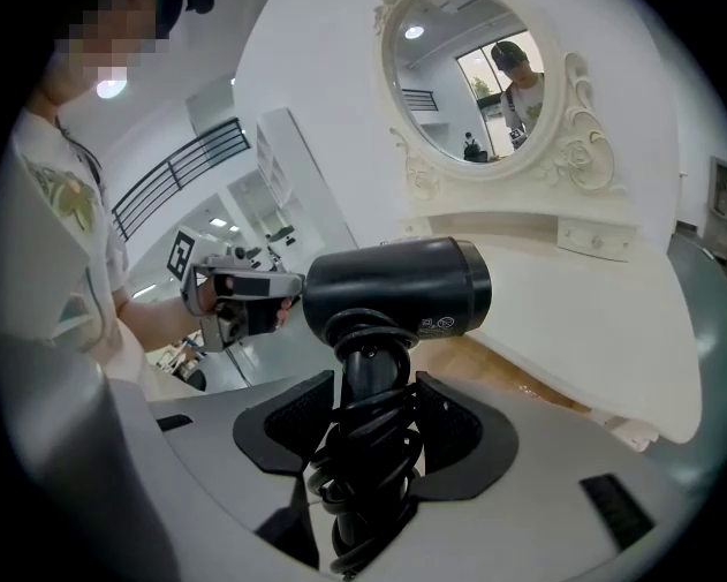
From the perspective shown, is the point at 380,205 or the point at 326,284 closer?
the point at 326,284

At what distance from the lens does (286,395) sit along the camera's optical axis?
2.64 inches

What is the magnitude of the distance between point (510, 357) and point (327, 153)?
1321mm

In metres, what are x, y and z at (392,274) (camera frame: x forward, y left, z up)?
(0.097, -0.016, 0.009)

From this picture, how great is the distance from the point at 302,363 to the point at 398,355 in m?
1.58

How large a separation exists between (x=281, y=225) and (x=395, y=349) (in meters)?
3.76

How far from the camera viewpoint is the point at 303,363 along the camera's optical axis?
56.60 inches

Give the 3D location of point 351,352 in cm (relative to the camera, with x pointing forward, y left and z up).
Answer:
(9.7, 0.7, -3.5)

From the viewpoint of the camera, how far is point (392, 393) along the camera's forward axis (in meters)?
0.08

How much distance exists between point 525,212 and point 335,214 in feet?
4.24

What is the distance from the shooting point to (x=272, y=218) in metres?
3.09

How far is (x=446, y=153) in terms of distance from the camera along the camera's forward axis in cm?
44.8

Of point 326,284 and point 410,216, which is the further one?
point 410,216

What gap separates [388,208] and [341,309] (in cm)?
88.7

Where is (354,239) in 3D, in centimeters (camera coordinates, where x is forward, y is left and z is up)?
(144.8, 8.0, 44.3)

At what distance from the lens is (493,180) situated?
1.187 feet

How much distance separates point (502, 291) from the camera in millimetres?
257

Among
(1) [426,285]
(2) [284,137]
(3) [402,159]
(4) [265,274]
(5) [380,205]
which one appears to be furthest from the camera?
(2) [284,137]

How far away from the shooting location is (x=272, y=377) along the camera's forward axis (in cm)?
144.2

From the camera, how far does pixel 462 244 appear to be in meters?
0.10

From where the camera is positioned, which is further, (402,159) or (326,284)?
(402,159)

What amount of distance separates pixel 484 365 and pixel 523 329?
0.15m

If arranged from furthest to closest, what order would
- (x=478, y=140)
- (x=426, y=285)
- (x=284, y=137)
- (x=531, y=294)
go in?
(x=284, y=137)
(x=478, y=140)
(x=531, y=294)
(x=426, y=285)
